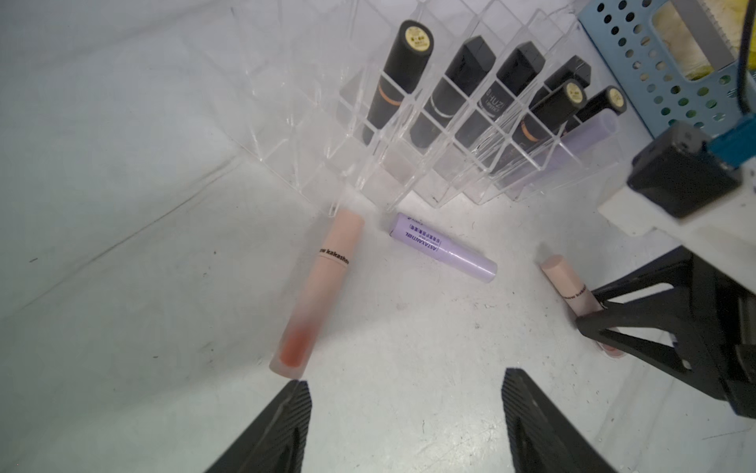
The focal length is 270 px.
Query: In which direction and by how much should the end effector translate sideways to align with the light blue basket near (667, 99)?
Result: right 0.298 m
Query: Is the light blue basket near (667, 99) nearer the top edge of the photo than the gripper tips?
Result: yes
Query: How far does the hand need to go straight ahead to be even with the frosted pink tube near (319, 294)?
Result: 0.057 m
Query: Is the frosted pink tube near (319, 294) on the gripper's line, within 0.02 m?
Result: no
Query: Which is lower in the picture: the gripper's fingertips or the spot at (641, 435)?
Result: the spot at (641, 435)
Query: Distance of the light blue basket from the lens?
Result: 0.286 m
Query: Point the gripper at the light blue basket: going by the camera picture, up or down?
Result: up
